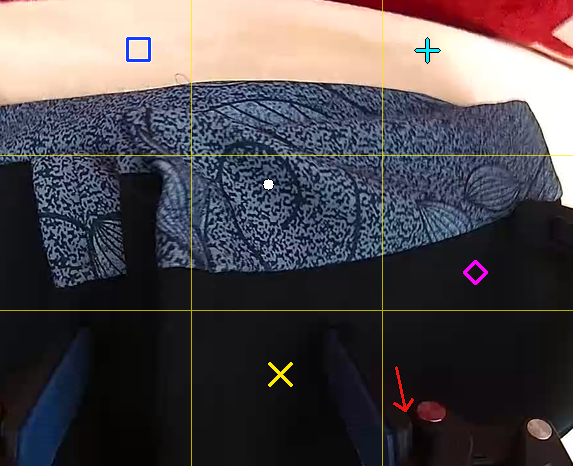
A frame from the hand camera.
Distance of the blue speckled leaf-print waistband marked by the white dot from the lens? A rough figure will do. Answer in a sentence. As far as I can tell, the blue speckled leaf-print waistband marked by the white dot is 0.14 m from the camera.
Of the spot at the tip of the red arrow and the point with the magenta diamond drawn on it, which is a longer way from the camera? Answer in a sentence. Between the spot at the tip of the red arrow and the point with the magenta diamond drawn on it, the object deeper in the scene is the point with the magenta diamond drawn on it.
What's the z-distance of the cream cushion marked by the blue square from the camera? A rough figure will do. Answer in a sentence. The cream cushion marked by the blue square has a depth from the camera of 0.16 m.
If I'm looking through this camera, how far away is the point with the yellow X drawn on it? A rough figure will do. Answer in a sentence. The point with the yellow X drawn on it is at a depth of 0.12 m.
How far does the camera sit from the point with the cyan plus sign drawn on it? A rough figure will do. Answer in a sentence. Measured from the camera, the point with the cyan plus sign drawn on it is 0.21 m away.
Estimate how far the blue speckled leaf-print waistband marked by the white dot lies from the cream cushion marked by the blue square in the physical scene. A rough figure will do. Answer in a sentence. A straight line from the cream cushion marked by the blue square to the blue speckled leaf-print waistband marked by the white dot would be 0.10 m long.
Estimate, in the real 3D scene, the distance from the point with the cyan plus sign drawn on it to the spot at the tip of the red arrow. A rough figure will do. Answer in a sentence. The point with the cyan plus sign drawn on it and the spot at the tip of the red arrow are 0.20 m apart.
